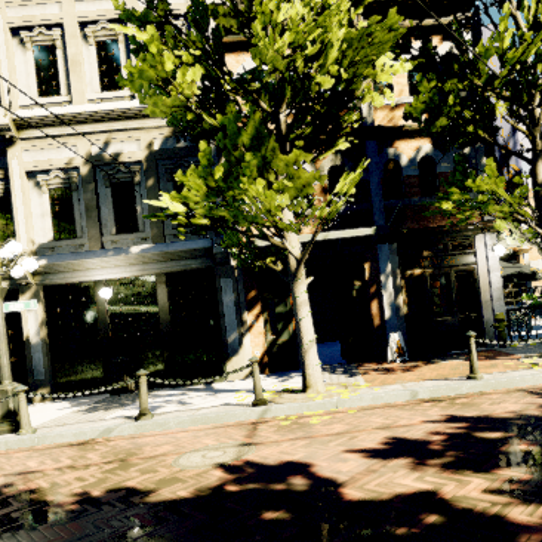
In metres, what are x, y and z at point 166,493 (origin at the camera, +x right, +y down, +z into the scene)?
(-1.04, 2.31, 4.96)

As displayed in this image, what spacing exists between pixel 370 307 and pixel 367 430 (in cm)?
677

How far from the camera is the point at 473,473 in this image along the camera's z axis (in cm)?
413

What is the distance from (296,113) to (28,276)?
331 inches

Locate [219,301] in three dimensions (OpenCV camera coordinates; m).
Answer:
(-1.24, 0.84, 12.75)

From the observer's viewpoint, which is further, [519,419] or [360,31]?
[360,31]

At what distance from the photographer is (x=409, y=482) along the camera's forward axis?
13.7ft

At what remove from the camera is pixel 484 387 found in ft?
24.9

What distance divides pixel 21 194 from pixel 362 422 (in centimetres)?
1107

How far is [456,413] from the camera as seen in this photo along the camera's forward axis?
635 cm

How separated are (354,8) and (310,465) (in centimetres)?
794

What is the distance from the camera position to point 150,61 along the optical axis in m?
8.23

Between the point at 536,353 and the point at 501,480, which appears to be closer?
the point at 501,480

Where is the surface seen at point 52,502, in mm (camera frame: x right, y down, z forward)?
(-2259, 2469, 5270)

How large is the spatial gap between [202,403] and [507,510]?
274 inches

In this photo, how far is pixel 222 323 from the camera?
41.7ft

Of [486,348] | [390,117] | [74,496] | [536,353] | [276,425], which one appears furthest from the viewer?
[390,117]

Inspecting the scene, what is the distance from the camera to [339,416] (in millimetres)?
7238

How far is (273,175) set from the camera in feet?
27.8

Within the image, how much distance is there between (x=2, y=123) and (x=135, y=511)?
11.8m

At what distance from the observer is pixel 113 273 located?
515 inches

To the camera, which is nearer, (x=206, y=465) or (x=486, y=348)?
(x=206, y=465)

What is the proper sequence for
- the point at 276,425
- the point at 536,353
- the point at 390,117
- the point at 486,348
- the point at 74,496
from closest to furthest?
the point at 74,496 → the point at 276,425 → the point at 536,353 → the point at 486,348 → the point at 390,117
